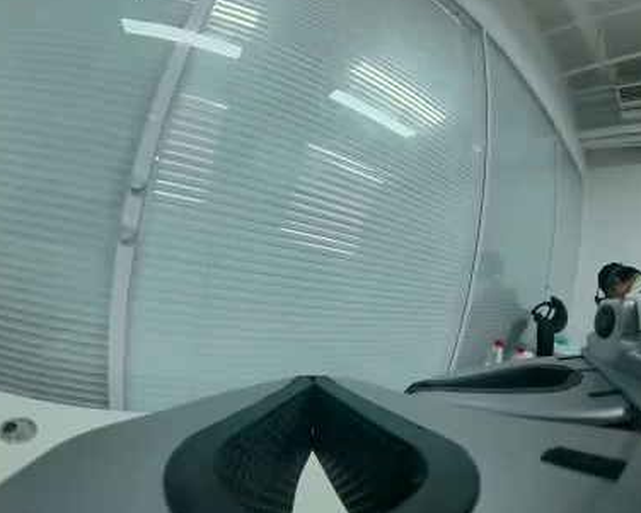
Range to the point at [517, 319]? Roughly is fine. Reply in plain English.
About 123 centimeters.
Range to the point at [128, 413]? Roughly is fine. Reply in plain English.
About 37 centimeters.
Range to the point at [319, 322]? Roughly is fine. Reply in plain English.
About 66 centimeters.
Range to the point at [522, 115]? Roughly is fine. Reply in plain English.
About 113 centimeters.
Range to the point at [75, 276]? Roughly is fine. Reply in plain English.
About 39 centimeters.
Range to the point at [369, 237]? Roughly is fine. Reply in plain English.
About 71 centimeters.
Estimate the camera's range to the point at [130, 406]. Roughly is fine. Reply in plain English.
Around 46 centimeters.
